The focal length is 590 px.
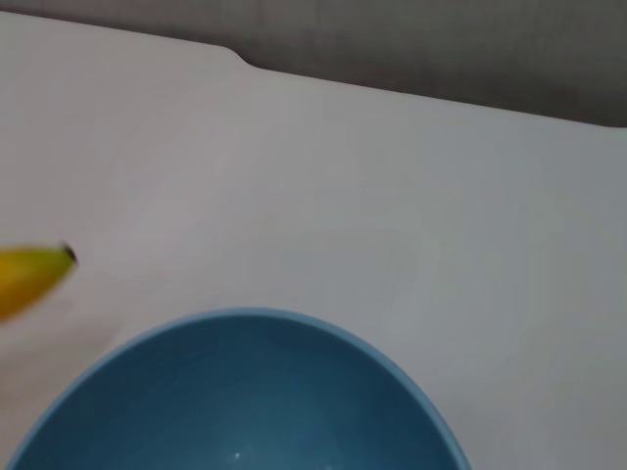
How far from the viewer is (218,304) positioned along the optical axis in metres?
0.371

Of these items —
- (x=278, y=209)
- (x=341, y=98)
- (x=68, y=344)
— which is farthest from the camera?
(x=341, y=98)

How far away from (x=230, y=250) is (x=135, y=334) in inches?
3.26

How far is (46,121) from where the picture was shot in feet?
1.788

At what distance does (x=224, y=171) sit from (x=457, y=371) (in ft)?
0.794

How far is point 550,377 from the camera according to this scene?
31.1cm

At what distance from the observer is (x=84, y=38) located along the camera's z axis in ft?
2.156

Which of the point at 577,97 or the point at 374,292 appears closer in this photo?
the point at 374,292

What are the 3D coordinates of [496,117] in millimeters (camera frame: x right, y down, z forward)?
(140, -95, 474)

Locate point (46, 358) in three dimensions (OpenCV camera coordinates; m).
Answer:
(-0.162, 0.073, 0.355)

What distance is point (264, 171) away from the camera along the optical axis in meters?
0.460

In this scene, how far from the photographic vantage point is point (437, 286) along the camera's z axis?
0.362 metres

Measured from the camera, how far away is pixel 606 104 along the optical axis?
479 millimetres

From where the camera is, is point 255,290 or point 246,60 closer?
point 255,290

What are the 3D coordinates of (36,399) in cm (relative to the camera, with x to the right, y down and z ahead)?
(-15.8, 9.2, 33.5)

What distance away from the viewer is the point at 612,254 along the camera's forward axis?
36.5cm

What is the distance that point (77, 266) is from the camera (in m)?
0.408

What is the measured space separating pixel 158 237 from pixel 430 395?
22.0 cm

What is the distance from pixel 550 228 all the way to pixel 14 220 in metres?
0.383

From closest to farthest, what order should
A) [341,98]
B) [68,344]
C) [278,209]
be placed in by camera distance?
[68,344] → [278,209] → [341,98]

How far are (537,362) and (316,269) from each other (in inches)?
5.57

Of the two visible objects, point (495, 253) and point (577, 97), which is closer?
point (495, 253)

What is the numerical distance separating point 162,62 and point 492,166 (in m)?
0.352
